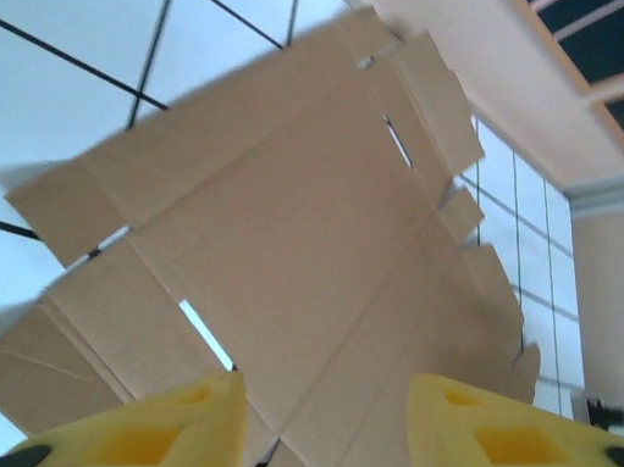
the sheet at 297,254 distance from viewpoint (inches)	13.9
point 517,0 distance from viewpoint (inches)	18.7
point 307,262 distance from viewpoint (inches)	14.1
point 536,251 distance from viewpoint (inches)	25.8
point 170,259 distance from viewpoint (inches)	11.2
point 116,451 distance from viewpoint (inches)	2.8
